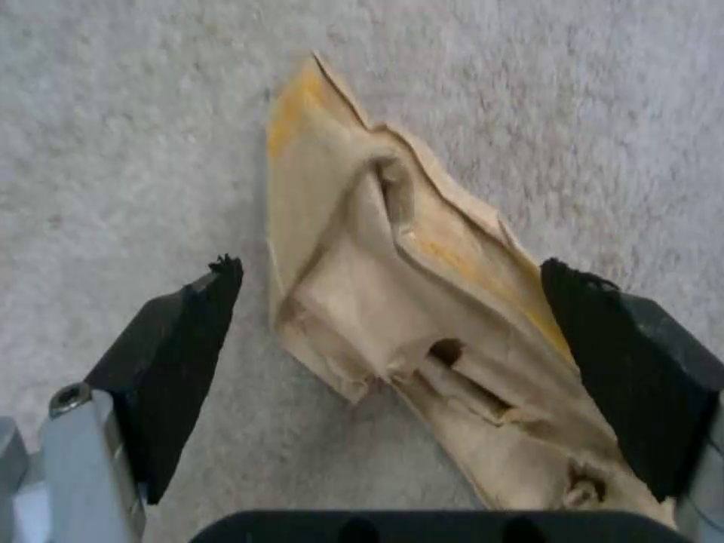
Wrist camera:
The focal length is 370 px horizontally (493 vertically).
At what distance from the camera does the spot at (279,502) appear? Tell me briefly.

The depth of the spot at (279,502) is 13.1 cm.

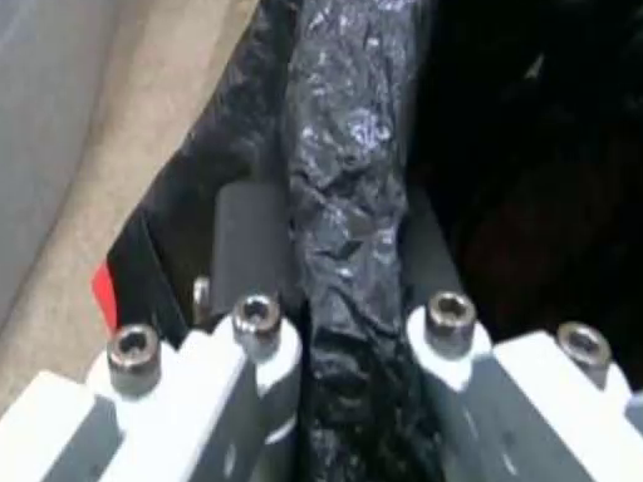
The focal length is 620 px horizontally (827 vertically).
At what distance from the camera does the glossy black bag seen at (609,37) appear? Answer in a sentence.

The depth of the glossy black bag seen at (609,37) is 19.2 cm.

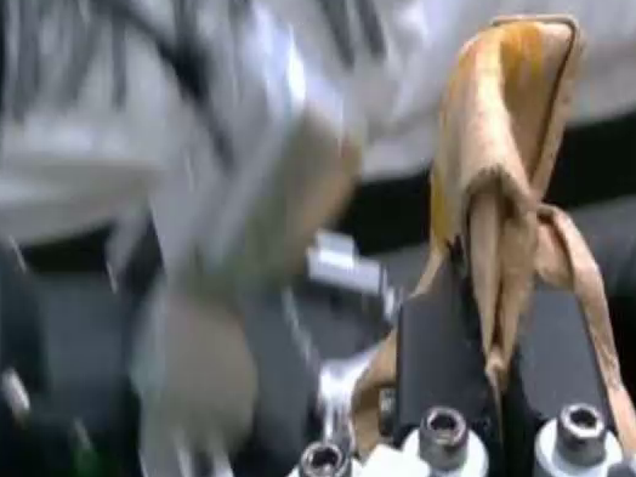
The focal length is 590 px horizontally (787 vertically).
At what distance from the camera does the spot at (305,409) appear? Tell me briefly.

The depth of the spot at (305,409) is 15.8 cm.

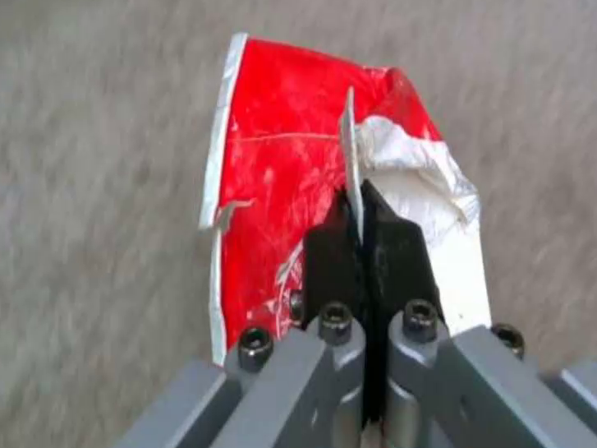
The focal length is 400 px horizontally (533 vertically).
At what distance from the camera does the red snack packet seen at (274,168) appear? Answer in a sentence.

The depth of the red snack packet seen at (274,168) is 15.4 cm.

